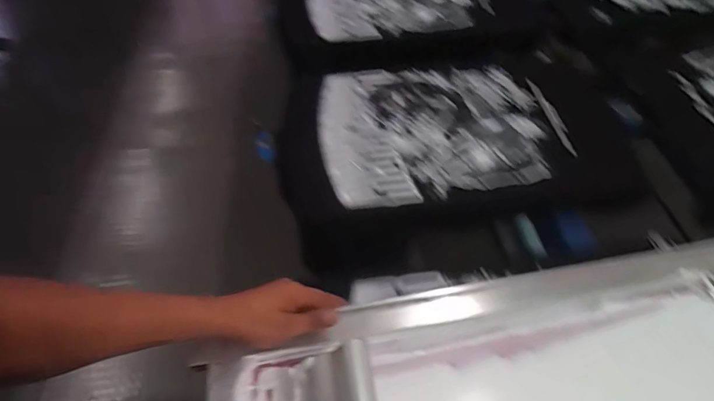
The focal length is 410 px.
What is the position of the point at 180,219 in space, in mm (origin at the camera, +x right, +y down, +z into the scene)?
(-822, 88, 1912)

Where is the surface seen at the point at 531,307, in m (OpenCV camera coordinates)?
(0.213, 0.131, 0.503)

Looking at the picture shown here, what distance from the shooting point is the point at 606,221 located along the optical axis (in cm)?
80.1

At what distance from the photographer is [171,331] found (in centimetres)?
40.6

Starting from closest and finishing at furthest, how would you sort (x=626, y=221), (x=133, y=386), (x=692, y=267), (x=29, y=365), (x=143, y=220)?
(x=29, y=365) → (x=692, y=267) → (x=626, y=221) → (x=133, y=386) → (x=143, y=220)

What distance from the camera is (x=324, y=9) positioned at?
107.1 centimetres

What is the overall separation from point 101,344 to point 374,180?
1.563 ft

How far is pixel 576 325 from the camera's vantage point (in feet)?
1.64

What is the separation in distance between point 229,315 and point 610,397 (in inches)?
16.90

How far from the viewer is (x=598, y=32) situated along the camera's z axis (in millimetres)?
992

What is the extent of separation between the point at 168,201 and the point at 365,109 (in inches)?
54.22

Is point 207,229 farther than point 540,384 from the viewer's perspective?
Yes

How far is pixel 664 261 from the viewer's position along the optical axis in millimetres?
520

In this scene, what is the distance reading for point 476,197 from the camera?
29.06 inches

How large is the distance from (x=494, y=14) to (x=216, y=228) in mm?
1485

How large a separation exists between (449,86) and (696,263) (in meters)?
0.54

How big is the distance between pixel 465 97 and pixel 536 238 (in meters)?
0.33

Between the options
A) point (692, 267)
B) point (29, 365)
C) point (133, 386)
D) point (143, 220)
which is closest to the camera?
point (29, 365)

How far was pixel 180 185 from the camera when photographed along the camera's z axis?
185.8cm

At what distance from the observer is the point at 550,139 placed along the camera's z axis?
778mm

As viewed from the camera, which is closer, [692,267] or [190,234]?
[692,267]

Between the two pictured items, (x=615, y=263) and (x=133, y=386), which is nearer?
(x=615, y=263)

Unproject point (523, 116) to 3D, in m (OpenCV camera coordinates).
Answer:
(0.333, -0.167, 0.821)
